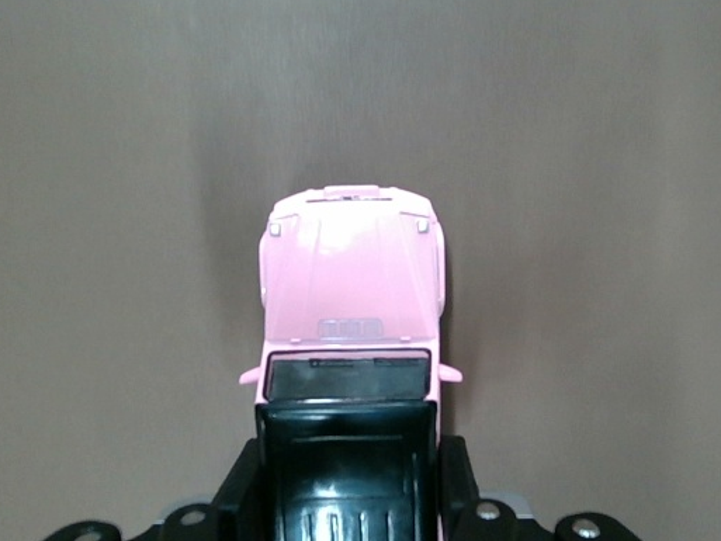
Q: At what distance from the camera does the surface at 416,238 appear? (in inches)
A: The surface at 416,238 sits about 5.7 inches away.
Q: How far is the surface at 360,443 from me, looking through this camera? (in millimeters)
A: Its depth is about 128 millimeters.
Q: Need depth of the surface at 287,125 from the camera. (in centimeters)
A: Somewhere near 16.9 centimeters.
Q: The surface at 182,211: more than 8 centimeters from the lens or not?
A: yes
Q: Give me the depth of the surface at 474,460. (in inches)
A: I'd estimate 7.0 inches.
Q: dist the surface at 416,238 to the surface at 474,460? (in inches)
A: About 3.2 inches.
